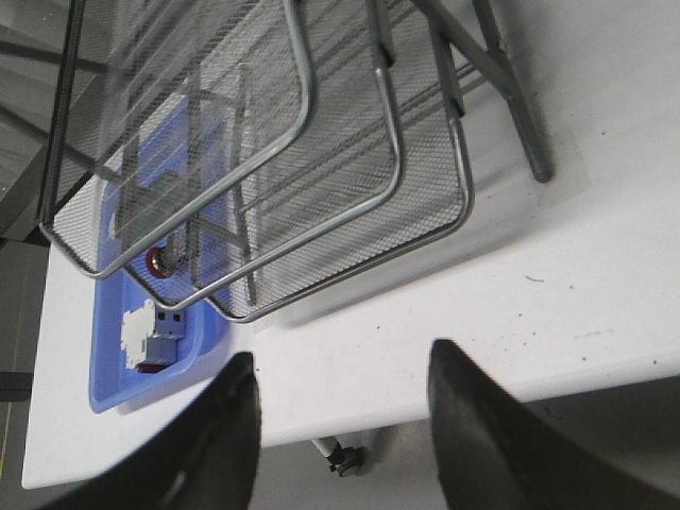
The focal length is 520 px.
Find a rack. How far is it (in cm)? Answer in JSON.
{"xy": [251, 151], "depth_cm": 24.1}
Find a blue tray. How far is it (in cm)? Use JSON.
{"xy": [114, 383], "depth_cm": 64.6}
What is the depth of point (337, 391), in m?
0.389
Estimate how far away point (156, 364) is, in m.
0.567
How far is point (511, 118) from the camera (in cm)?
33.3
